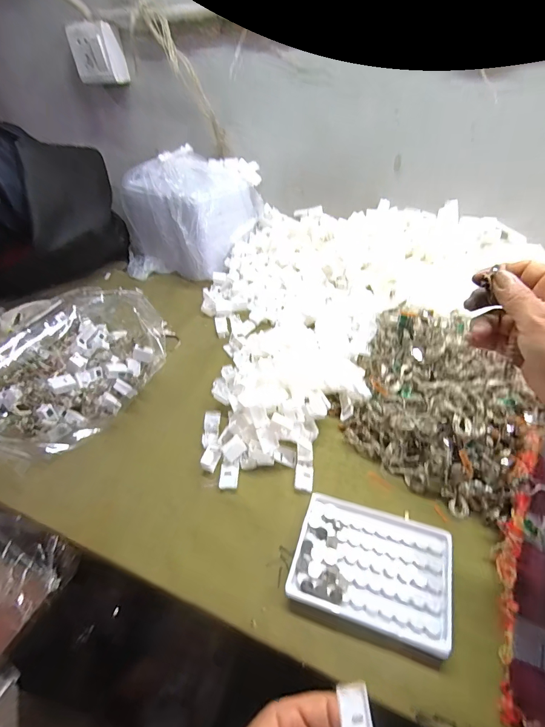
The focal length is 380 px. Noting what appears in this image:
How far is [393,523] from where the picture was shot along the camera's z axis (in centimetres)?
35.8

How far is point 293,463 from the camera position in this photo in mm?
420

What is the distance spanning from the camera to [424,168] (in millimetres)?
627

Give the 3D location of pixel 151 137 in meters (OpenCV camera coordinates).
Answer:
(-0.253, -0.474, 0.790)

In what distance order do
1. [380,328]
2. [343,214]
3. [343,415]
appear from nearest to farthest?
1. [343,415]
2. [380,328]
3. [343,214]

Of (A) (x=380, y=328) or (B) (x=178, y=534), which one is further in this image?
(A) (x=380, y=328)

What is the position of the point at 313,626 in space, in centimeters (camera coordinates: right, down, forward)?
(3.4, 21.6, 31.0)

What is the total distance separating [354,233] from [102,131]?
0.584 meters

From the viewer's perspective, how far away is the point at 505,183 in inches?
23.73

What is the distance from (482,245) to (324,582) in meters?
0.588

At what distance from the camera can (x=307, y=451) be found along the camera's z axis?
416mm

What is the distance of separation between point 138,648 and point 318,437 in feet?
2.513

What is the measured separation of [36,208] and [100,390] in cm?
35.5

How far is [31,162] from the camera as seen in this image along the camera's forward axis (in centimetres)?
60.8

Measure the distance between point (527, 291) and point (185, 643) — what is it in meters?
1.006

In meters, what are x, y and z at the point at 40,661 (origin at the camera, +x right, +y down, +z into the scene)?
(-0.466, 0.598, 0.757)

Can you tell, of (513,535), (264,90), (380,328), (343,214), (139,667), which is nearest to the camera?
(513,535)

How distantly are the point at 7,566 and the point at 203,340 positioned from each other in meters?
0.366

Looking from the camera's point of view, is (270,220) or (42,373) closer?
(42,373)

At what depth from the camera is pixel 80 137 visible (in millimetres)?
854

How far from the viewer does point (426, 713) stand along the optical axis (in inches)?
10.50

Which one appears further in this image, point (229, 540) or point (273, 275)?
point (273, 275)

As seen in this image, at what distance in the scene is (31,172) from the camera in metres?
0.606
